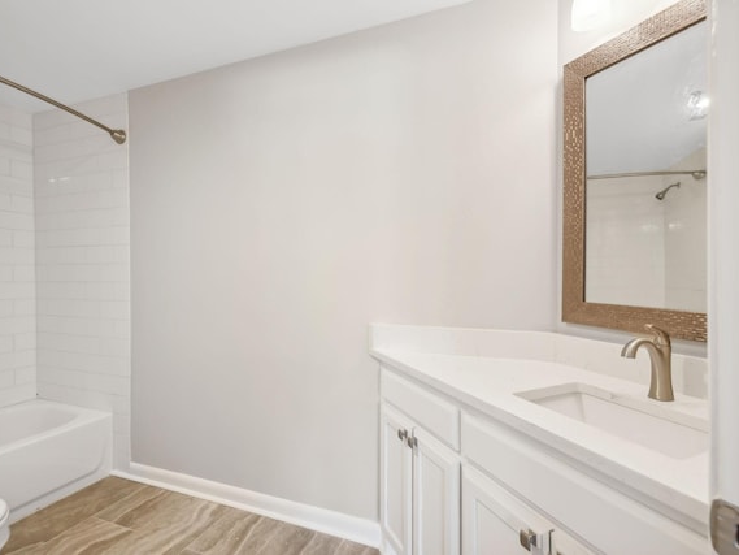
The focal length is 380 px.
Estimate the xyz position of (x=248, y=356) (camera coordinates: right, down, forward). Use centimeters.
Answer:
(-62, 41, 195)

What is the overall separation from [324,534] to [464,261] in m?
1.41

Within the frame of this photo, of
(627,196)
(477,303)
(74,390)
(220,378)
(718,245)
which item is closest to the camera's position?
(718,245)

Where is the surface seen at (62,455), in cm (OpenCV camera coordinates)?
(-169, 98, 205)

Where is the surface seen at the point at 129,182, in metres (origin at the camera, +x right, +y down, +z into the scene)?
(-1.43, -0.56, 2.23)

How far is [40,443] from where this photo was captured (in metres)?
1.94

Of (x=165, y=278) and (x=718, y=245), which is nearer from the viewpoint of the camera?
(x=718, y=245)

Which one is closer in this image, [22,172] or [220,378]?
[220,378]

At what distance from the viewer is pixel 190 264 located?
2069 millimetres

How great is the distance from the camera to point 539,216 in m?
1.52

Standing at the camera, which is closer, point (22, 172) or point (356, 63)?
point (356, 63)

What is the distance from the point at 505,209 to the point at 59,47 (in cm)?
225

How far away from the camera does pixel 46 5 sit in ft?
5.05

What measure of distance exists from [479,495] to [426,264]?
91 cm

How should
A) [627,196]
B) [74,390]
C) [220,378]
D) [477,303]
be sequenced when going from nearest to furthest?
[627,196] < [477,303] < [220,378] < [74,390]

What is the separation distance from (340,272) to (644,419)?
4.01 ft

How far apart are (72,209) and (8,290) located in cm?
68

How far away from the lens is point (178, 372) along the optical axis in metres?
2.10

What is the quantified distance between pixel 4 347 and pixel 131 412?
100cm

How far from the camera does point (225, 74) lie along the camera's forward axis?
1988 mm

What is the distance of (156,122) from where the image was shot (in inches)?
84.5

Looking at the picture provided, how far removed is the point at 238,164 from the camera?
1.96 metres

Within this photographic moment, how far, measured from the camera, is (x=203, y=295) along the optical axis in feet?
6.70
